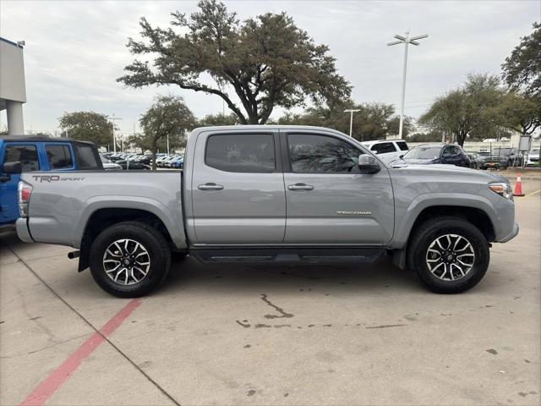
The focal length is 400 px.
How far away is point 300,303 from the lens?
4.28m

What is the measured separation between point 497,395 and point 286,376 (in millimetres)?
1432

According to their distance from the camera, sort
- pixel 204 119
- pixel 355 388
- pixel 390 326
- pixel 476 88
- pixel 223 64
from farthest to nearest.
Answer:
pixel 204 119 > pixel 476 88 > pixel 223 64 > pixel 390 326 > pixel 355 388

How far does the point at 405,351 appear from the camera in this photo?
325 cm

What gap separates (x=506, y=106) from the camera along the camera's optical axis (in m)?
28.6

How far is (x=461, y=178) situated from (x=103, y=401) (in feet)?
13.1

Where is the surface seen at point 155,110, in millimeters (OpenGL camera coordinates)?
(-10367, 8378, -36062)

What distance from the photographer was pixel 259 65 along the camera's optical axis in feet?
88.5

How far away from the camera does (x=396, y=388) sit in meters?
2.76

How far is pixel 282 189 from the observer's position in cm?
430

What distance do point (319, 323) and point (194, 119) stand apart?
1448 inches

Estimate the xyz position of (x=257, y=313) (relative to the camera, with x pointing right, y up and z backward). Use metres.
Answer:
(-0.13, -1.12, -4.04)

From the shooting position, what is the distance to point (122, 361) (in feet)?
10.4

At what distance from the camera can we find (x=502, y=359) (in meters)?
3.14

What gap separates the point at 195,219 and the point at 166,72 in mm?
25366

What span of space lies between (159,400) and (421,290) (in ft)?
10.5

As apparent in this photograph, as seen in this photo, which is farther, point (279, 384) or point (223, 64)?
point (223, 64)

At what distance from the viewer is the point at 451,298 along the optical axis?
14.5 ft

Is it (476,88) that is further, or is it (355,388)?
(476,88)

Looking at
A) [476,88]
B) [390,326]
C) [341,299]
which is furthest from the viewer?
[476,88]

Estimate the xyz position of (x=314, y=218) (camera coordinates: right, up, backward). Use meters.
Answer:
(0.48, -0.17, -4.35)

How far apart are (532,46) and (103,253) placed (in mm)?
28273
